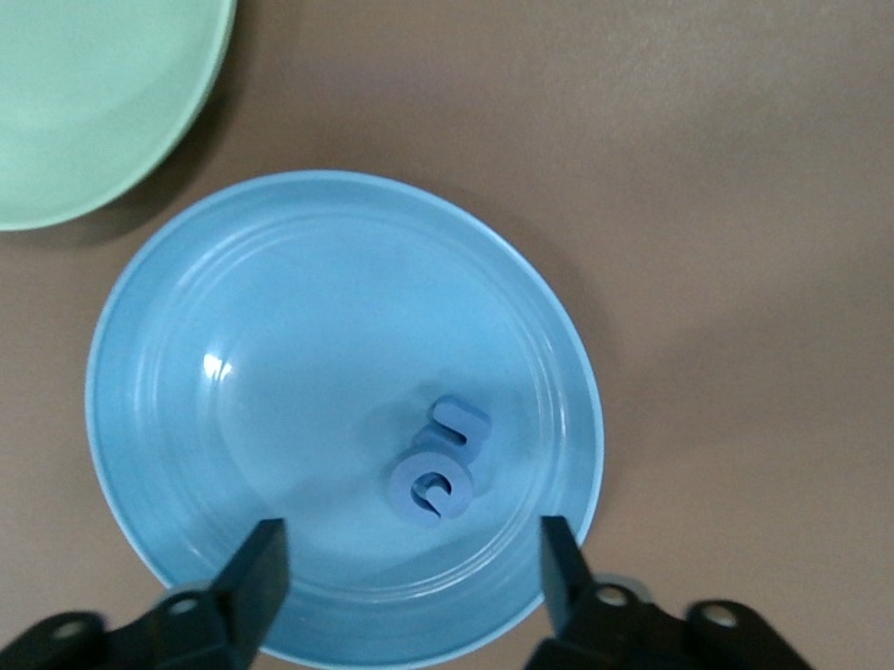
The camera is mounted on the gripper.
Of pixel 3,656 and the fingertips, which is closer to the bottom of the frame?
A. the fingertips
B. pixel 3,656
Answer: B
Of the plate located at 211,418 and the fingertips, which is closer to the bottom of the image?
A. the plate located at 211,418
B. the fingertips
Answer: B
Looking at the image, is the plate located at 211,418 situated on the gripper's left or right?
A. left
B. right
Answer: A
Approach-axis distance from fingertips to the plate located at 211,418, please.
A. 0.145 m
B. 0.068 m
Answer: B
